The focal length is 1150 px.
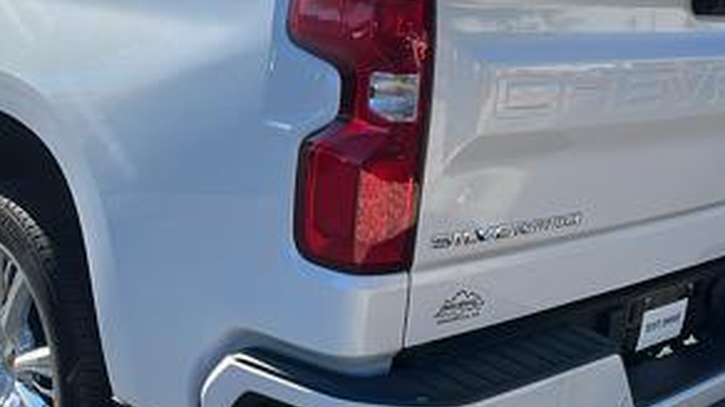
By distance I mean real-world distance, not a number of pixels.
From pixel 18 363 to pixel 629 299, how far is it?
1447mm

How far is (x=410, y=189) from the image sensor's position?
78.9 inches

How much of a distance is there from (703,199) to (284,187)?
1203mm

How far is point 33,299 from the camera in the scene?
8.67ft

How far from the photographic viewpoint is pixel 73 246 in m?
2.58

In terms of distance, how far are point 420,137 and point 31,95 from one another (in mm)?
992

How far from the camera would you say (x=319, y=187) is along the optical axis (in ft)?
6.47

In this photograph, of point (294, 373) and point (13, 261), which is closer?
point (294, 373)

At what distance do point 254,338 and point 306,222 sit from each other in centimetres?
27

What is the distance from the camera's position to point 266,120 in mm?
2016

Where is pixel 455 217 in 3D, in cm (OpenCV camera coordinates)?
(17, 2, 210)

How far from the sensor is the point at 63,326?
2.52 m

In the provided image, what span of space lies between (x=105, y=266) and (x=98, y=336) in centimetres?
21

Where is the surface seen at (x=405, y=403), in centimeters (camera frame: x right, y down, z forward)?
(7, 34, 200)

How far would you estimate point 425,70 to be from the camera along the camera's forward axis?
6.47 feet

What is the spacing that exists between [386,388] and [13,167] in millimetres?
1368

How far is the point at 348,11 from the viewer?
195cm

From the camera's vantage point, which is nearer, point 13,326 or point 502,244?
point 502,244

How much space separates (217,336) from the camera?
215cm

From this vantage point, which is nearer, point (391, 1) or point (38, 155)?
point (391, 1)

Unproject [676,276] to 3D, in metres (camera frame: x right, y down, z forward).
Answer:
(0.72, 0.17, 2.74)
